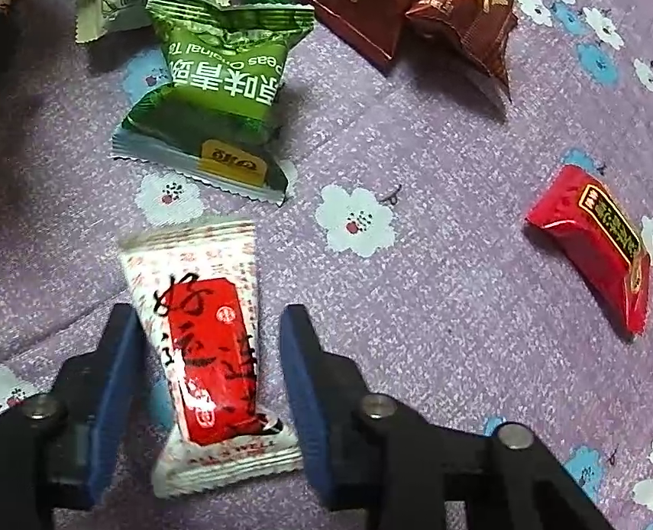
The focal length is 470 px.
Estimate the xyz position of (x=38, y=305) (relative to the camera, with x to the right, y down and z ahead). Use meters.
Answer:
(-0.081, 0.014, 0.117)

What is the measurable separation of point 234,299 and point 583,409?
13.5cm

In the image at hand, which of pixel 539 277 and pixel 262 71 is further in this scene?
pixel 539 277

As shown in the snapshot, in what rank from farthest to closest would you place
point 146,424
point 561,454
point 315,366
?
1. point 561,454
2. point 146,424
3. point 315,366

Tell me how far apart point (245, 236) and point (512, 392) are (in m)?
0.102

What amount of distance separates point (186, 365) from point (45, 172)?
77 millimetres

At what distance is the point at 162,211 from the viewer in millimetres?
131

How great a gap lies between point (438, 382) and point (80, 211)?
0.121 m

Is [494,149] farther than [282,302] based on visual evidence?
Yes

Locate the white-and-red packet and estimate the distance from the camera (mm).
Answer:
(211, 357), 106 mm

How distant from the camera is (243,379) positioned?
10.6cm

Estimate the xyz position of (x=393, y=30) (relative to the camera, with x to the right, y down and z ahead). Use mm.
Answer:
(26, -77, 146)

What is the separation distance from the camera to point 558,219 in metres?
0.147

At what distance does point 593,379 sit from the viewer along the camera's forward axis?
155mm

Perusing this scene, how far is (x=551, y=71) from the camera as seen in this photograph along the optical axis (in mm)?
179

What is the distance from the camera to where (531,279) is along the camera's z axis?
156 mm

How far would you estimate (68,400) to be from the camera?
0.072 metres

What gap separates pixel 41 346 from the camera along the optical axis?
0.377ft
